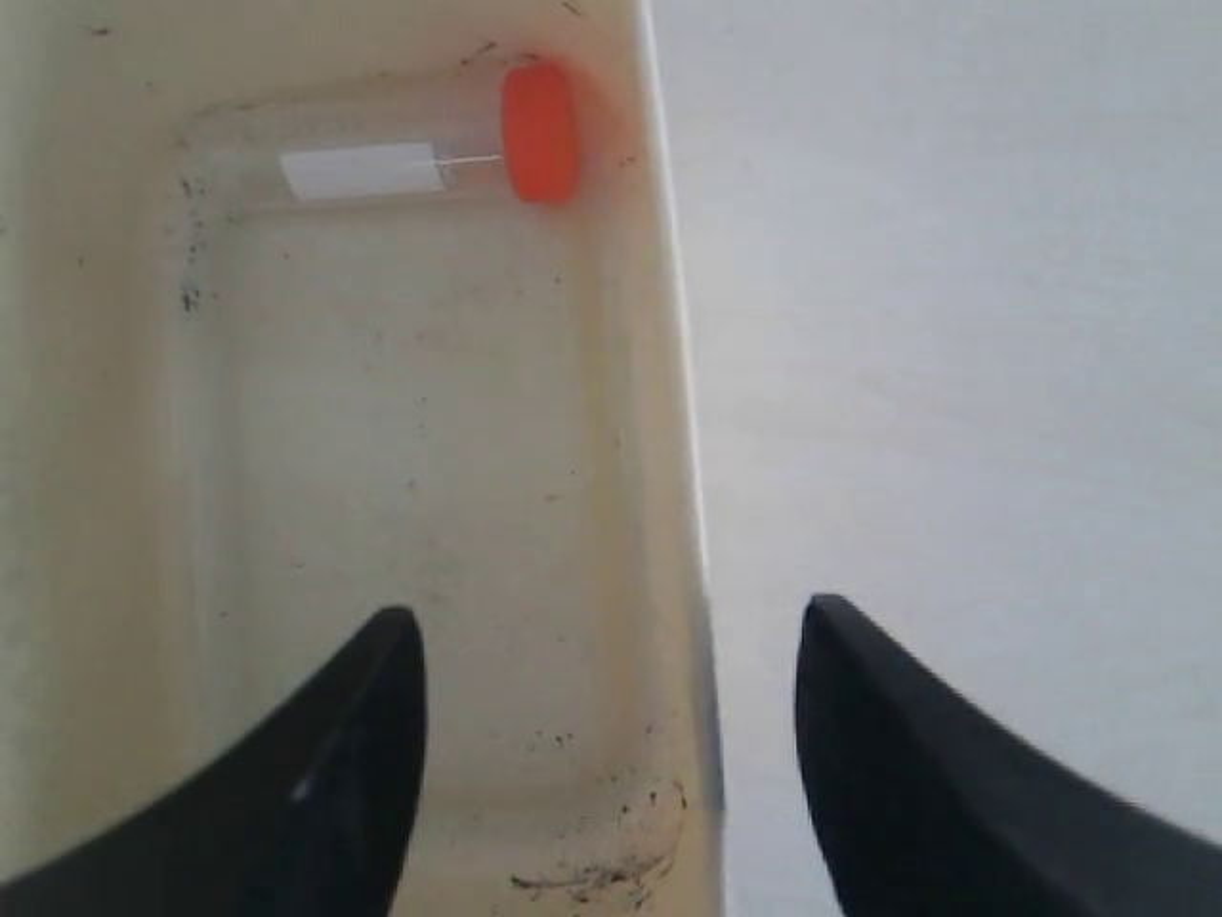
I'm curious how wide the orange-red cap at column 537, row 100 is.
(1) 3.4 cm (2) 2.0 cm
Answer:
(2) 2.0 cm
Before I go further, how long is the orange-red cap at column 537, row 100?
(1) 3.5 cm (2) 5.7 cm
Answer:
(1) 3.5 cm
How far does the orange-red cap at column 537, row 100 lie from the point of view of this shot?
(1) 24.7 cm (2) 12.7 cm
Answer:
(1) 24.7 cm
